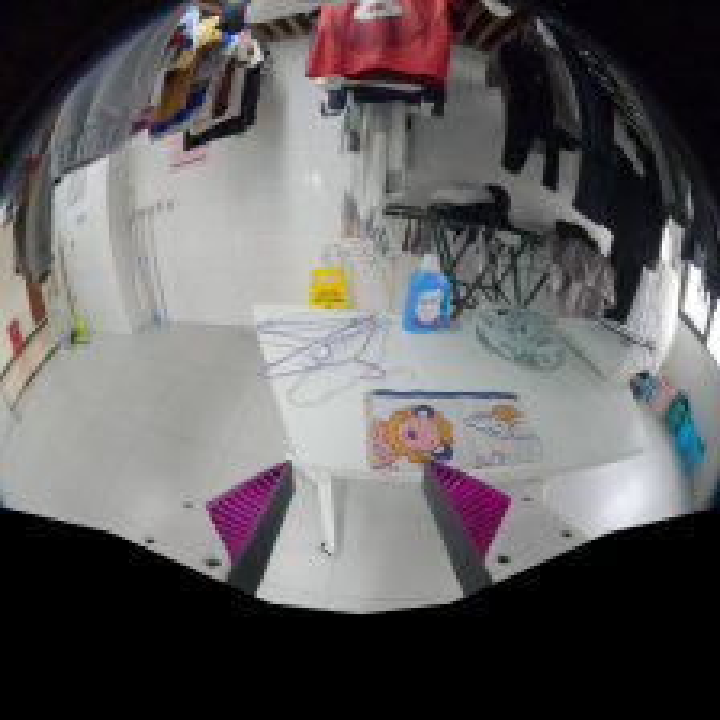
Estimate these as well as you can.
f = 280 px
**The rack seen at [483, 233] further away than the white worktop seen at [326, 422]? (yes/no)**
Yes.

**What's the 3D distance the white worktop seen at [326, 422] to the towel seen at [451, 429] in mm?**
Around 232mm, point to point.

**Along the camera's optical axis, how much farther is the blue bottle seen at [429, 300] than the towel seen at [451, 429] in mm?**
That's about 285mm.

**How far from the camera would you say the spot at pixel [249, 294] is in mm?**
Its depth is about 2040mm.

**Is the spot at pixel [233, 458] farther from the camera than the spot at pixel [229, 258], or is it the other way around?**
That's the spot at pixel [229, 258].

**Distance, the blue bottle seen at [429, 300] to the spot at pixel [557, 229] in mm?**
Roughly 1395mm in a straight line.

**Work out how far the spot at pixel [483, 290] is from the rack seen at [483, 233]. Report lengths in mm.**
Estimated: 604mm.

**how much further back is the spot at pixel [483, 290] compared to the spot at pixel [165, 445]
Report lengths in mm.**
534mm farther.

